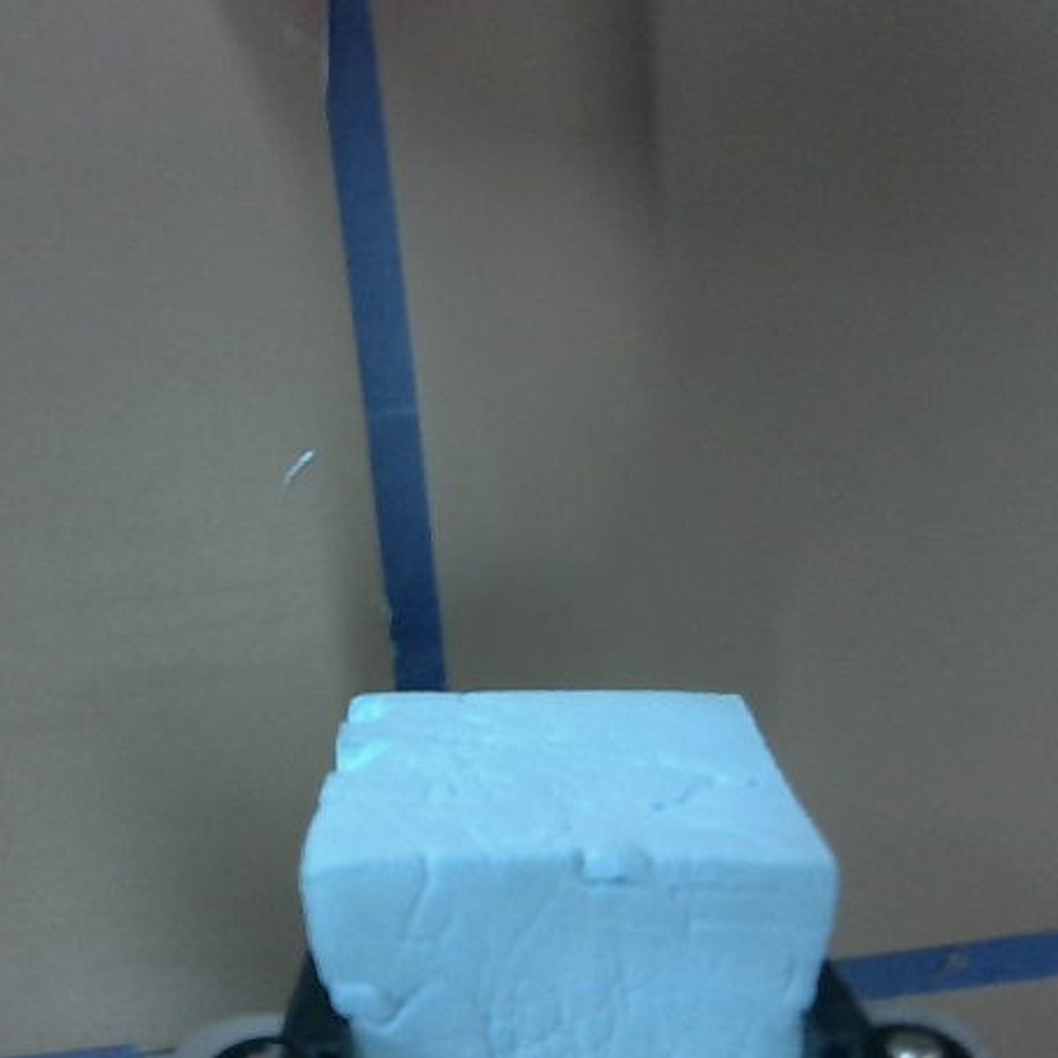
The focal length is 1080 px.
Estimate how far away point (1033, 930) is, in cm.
21.8
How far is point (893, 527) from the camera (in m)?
0.204
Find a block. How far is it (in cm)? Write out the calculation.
Position in the image: (567, 891)
Opposite edges: (304, 905), (833, 905)
Size in the image = 833 - 304 = 529 px
True size ≈ 5.7 cm
Distance = focal length · true size / size in the image = 1080 · 5.7 / 529 = 11.6 cm
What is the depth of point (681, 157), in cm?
19.2
